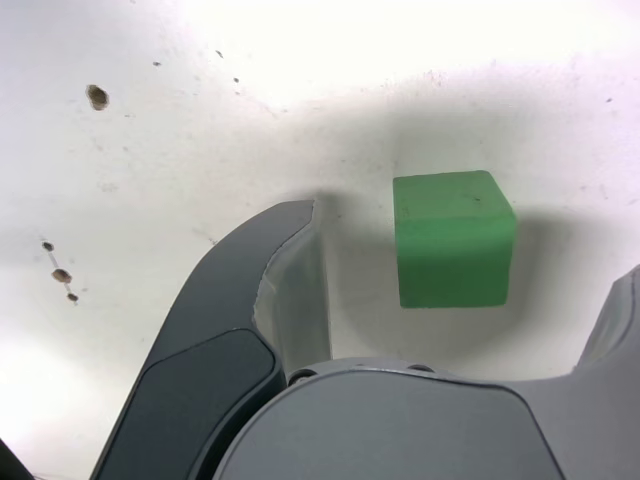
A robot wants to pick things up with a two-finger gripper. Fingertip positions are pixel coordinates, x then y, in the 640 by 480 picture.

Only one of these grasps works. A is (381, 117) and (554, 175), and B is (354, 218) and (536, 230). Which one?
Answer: B

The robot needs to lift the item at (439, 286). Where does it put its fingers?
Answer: [[369, 230], [521, 221]]

